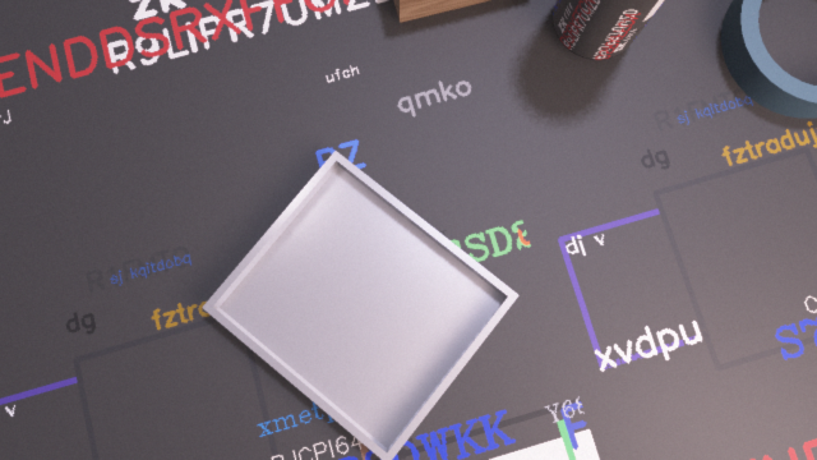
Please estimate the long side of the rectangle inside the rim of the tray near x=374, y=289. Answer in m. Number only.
0.12
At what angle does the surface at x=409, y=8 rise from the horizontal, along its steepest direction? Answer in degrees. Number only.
90
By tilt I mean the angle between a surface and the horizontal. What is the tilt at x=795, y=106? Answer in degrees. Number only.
90
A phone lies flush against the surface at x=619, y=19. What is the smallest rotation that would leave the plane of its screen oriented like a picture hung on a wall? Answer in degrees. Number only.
0
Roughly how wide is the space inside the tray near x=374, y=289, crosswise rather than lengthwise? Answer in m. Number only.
0.11
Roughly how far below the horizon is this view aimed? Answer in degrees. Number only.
81
